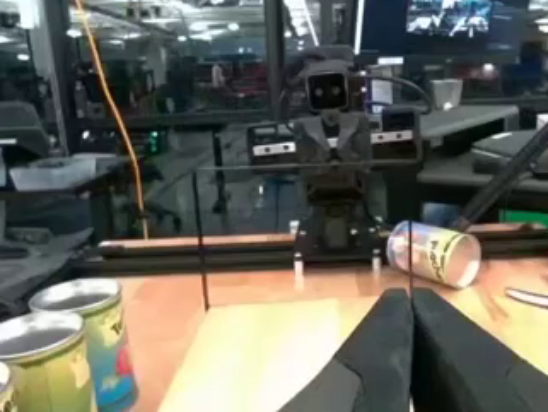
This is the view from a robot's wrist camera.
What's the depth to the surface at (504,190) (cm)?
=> 72.5 cm
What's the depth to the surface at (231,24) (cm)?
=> 371.5 cm
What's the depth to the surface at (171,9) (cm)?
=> 368.2 cm
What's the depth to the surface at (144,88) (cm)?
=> 378.4 cm
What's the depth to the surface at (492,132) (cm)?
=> 123.6 cm
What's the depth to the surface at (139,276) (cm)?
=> 80.1 cm
